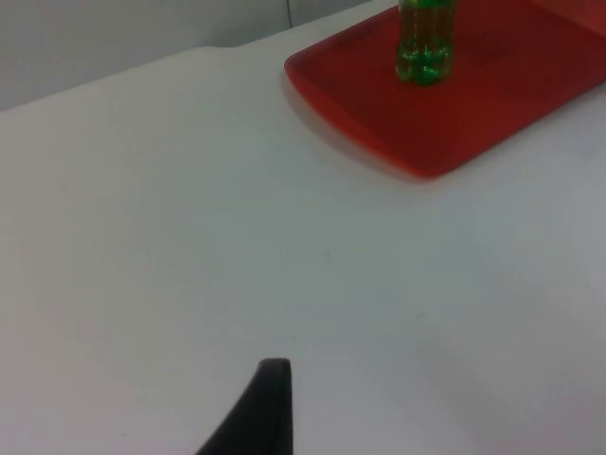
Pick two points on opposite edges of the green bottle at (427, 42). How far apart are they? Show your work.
Physical size ≈ 5.4 cm
Opposite edges: (400, 41), (451, 43)
Size in pixels = √((451 − 400)² + (43 − 41)²) = 51 px
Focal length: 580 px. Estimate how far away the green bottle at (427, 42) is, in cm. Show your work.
Depth = focal length × physical size / size in pixels = 580 × 5.4 / 51 = 61.4 cm
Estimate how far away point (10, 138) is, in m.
0.654
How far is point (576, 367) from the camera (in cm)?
42.3
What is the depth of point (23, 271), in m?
0.525
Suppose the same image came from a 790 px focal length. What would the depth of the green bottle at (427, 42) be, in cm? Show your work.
Depth = focal length × physical size / size in pixels = 790 × 5.4 / 51 = 83.6 cm
